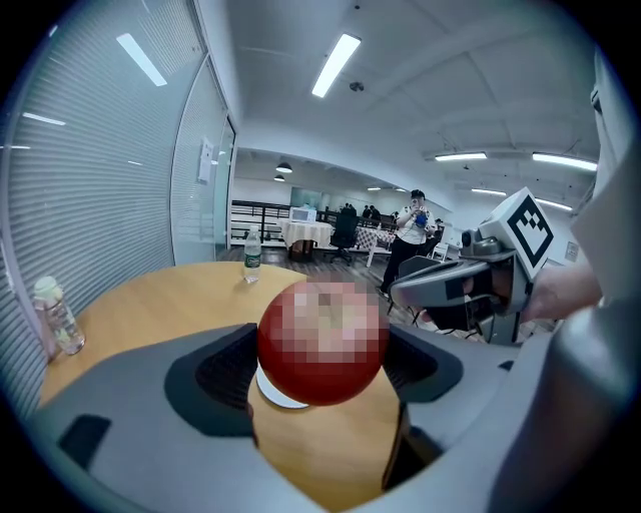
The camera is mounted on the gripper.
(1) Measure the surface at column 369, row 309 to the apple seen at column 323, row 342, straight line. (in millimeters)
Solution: 30 millimeters
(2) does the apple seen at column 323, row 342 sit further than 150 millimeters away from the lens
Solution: No
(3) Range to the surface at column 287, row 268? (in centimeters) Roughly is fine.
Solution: 241 centimeters
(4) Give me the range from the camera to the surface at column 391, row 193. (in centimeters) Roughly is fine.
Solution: 519 centimeters
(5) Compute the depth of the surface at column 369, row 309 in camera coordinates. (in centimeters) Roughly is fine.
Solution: 7 centimeters
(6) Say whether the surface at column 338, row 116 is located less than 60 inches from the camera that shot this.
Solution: No
